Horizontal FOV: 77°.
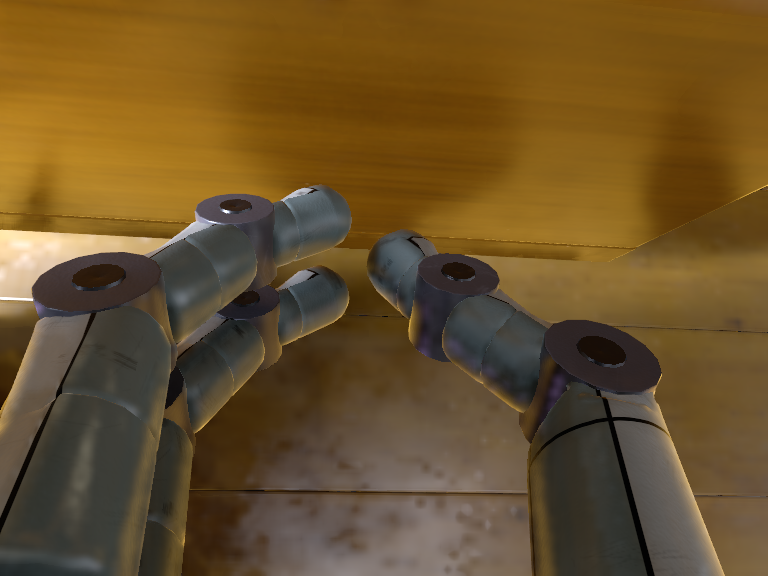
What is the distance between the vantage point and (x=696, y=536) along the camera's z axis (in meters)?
0.06

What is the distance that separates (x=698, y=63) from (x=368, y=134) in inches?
3.40

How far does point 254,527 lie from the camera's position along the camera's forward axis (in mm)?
316

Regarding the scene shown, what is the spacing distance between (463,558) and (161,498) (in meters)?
0.31

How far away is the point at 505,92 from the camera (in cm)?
12.6

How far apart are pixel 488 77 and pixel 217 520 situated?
0.31 m

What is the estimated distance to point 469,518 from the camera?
0.33 metres

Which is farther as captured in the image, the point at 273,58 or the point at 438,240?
the point at 438,240

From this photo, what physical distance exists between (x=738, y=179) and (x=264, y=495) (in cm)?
30.9

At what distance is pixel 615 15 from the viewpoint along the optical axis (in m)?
0.10

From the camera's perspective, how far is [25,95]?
0.438 ft

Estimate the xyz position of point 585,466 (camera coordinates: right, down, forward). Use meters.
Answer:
(0.027, 0.024, 0.065)

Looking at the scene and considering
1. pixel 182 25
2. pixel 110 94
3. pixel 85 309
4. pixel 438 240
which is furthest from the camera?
pixel 438 240

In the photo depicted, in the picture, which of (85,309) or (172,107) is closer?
(85,309)

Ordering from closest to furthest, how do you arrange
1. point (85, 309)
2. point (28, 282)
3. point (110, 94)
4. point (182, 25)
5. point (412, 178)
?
point (85, 309) → point (182, 25) → point (110, 94) → point (412, 178) → point (28, 282)

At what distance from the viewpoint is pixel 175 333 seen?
0.268 feet

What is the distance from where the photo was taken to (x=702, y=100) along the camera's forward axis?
12.7 cm

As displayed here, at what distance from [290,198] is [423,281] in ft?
0.12

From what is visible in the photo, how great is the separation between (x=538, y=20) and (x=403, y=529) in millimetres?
313

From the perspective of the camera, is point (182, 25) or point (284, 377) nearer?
point (182, 25)

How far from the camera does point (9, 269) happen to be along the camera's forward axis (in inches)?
13.15

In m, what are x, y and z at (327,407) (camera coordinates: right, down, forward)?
(-0.039, 0.083, 0.335)

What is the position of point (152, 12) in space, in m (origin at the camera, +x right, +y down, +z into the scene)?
(-0.049, -0.058, 0.102)
